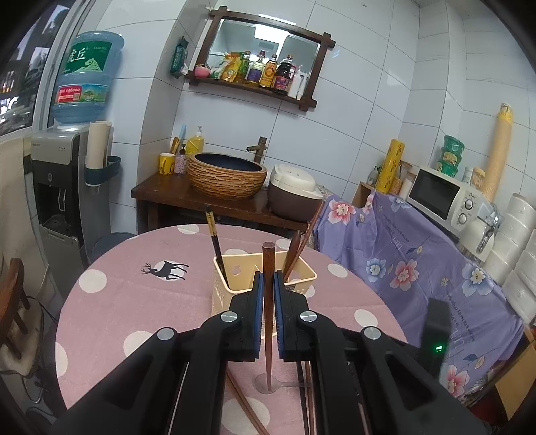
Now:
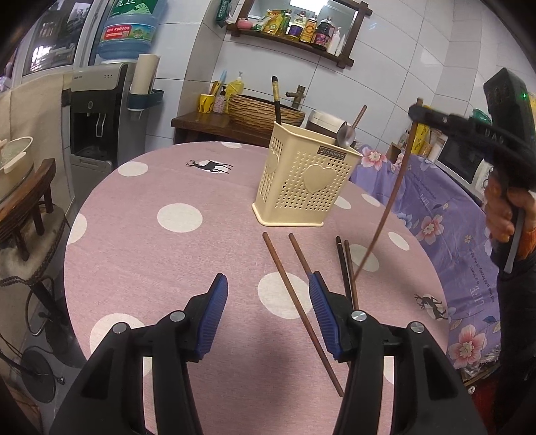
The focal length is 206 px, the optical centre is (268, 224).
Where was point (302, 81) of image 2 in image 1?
[263, 131]
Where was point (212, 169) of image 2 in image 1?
[167, 275]
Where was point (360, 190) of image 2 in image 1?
[326, 260]
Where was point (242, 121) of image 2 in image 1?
[202, 189]
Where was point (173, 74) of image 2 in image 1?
[128, 138]
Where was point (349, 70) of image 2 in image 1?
[312, 112]
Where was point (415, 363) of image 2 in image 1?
on the gripper
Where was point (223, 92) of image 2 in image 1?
[182, 151]
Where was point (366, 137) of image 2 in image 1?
[333, 180]
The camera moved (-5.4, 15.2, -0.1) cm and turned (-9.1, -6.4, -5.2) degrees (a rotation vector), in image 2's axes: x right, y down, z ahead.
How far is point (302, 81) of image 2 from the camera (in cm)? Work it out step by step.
Same point in image 1: (263, 131)
Lens distortion: too large to triangulate
Estimated depth ≈ 101.8 cm
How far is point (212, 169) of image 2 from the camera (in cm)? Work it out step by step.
Same point in image 1: (167, 275)
Lens distortion: too large to triangulate
Estimated depth ≈ 44.5 cm
